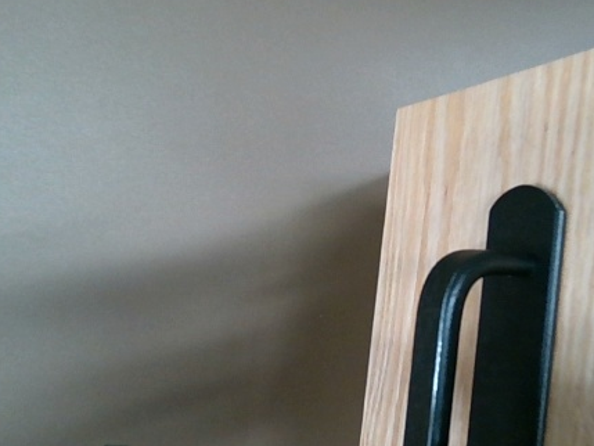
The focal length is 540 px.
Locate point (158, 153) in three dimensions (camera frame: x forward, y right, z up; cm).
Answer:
(38.5, -9.7, 4.8)

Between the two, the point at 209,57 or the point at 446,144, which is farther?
the point at 209,57

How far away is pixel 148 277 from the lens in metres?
0.380

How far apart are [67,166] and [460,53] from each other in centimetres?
34.7

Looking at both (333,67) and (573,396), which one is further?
(333,67)

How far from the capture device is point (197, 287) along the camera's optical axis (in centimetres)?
39.3

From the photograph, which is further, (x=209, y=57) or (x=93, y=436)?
(x=209, y=57)

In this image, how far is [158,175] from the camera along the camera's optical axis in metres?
0.385

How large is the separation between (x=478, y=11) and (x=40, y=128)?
1.260 feet

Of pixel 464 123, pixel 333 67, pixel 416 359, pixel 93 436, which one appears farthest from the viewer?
pixel 333 67

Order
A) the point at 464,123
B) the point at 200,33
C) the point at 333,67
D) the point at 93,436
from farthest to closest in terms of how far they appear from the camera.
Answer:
the point at 333,67
the point at 200,33
the point at 93,436
the point at 464,123

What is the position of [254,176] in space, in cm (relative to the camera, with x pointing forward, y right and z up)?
(41.4, -3.2, 3.5)

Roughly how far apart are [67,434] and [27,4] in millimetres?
278

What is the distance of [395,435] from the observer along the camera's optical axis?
213mm

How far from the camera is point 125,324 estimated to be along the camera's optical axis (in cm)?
37.2

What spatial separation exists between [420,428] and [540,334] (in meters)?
0.050

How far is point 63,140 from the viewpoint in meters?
0.361

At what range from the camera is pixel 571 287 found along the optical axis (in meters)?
0.156

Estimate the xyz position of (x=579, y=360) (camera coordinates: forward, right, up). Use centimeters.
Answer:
(14.9, 8.2, -4.0)

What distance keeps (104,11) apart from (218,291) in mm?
206

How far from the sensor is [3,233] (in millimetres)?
345

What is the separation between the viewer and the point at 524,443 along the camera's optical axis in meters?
0.156

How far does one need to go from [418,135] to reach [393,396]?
0.373ft
